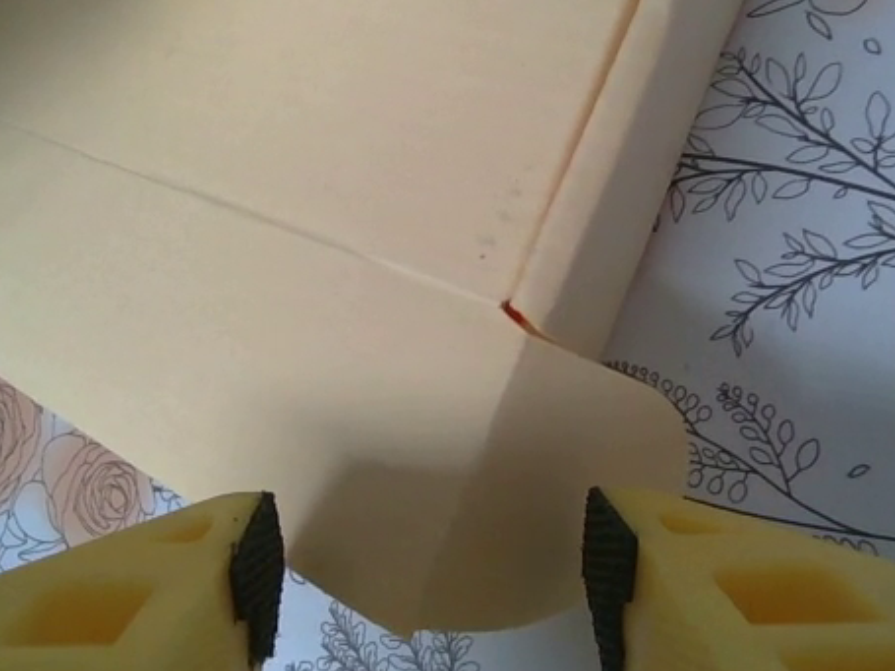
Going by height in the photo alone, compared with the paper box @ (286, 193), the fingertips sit lower.
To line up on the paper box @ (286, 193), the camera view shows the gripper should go up.
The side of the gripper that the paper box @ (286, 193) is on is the left.
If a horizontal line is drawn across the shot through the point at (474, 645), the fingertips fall above it.
